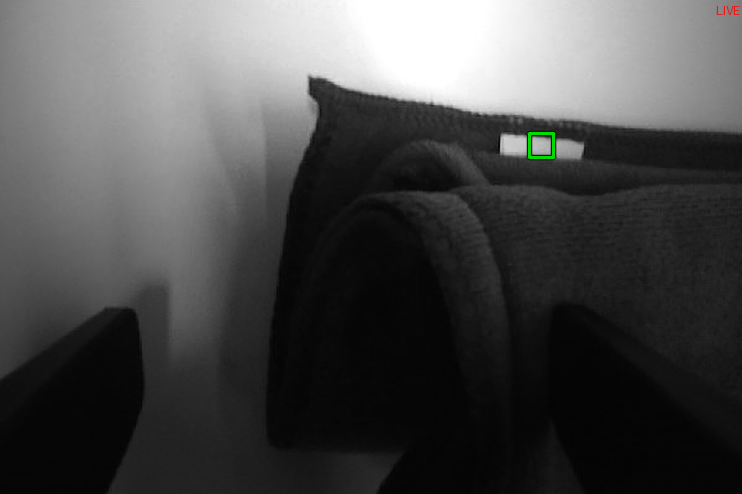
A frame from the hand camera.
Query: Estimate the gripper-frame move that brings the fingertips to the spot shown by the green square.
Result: right: 0.058 m, then up: 0.022 m, then forward: 0.068 m
